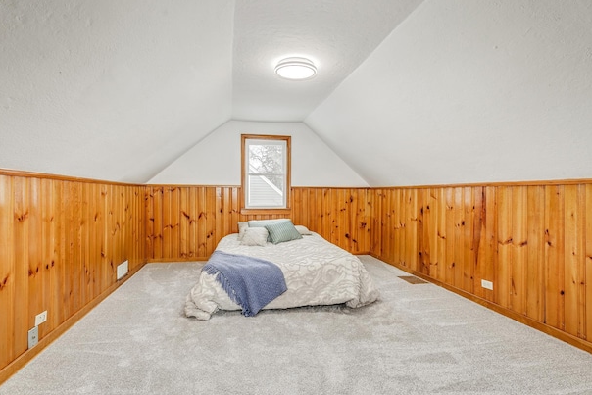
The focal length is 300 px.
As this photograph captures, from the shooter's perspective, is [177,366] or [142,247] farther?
[142,247]

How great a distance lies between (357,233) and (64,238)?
3.77 m

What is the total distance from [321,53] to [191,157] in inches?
107

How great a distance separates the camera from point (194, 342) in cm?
202

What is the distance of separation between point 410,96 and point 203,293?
2305 millimetres

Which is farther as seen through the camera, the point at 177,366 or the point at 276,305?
the point at 276,305

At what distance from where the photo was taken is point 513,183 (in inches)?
98.1

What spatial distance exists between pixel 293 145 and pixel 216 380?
3.54m

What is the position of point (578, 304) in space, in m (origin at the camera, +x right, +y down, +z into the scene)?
(1.86, 0.70, 2.05)

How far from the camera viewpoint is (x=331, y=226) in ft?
15.6

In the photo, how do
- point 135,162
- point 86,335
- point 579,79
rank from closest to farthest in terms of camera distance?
point 579,79, point 86,335, point 135,162

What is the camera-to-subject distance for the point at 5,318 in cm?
161

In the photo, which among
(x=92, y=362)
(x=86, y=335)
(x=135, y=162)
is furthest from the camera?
(x=135, y=162)

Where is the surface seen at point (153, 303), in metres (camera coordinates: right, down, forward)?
(-1.30, 0.96, 2.73)

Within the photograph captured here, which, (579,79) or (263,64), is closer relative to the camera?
(579,79)

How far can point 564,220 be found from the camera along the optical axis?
2.15 metres

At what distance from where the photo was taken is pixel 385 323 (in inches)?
91.9

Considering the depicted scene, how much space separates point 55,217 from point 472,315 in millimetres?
3288

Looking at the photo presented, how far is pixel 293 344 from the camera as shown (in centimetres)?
201

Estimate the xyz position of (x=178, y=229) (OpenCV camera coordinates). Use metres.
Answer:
(-1.68, 0.46, 4.32)

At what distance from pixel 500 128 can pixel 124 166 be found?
3.20 m

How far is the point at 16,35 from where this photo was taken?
39.0 inches

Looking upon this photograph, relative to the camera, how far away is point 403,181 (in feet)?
12.9
